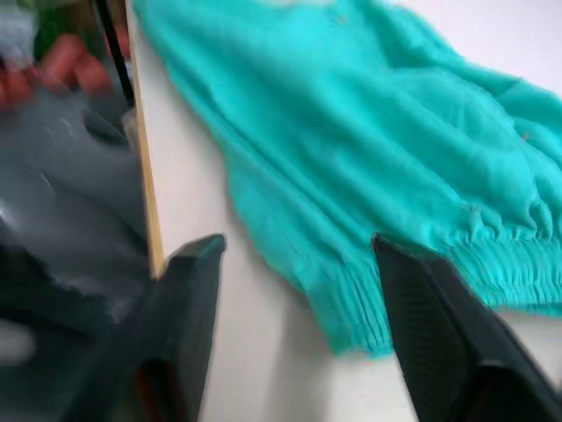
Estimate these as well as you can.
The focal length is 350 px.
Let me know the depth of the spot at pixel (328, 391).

Depth: 4.6 inches.

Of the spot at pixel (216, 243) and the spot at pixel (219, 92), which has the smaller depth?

Closer: the spot at pixel (216, 243)

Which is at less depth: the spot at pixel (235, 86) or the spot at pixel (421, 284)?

The spot at pixel (421, 284) is closer to the camera.

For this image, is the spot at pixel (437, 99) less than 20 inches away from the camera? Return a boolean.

true

